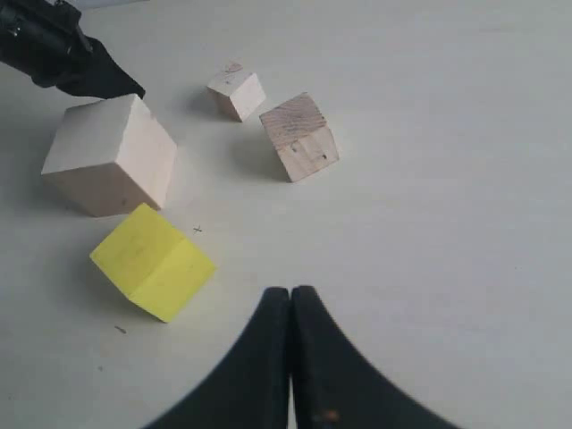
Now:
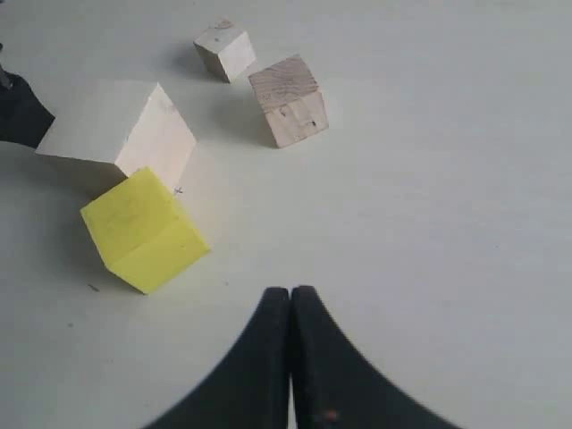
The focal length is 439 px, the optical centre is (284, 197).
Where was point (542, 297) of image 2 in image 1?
[564, 319]
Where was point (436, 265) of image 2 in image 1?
[454, 292]
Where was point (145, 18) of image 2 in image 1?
[160, 66]
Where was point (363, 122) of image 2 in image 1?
[372, 153]
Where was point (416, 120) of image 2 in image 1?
[425, 148]
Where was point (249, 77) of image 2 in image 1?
[260, 116]
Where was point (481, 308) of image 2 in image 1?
[503, 334]
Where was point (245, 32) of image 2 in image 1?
[254, 74]
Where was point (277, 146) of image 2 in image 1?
[290, 180]
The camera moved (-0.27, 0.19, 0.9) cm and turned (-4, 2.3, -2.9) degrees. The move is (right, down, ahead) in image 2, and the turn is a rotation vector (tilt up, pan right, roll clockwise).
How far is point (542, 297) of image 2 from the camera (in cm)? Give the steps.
Match in image 1: (564, 319)
Lens distortion: small
Without the rotation = (564, 319) rotated by (4, -2.3, 2.9) degrees = (530, 297)
Shift in x = 530 − 542 = -12 px
Pixels from centre = 530 − 284 = 246 px
Depth = (focal length × move right − pixels from centre × move ahead) / shift = (439 × (-0.27) − 246 × 0.9) / (-12) = (-118.53 − 221.4) / (-12) = -339.93 / (-12) = 28.3 cm
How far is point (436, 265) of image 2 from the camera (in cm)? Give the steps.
Match in image 1: (454, 292)
Lens distortion: small
Without the rotation = (454, 292) rotated by (4, -2.3, 2.9) degrees = (428, 267)
Shift in x = 428 − 436 = -8 px, too small to triangulate
Depth ≈ 31.0 cm
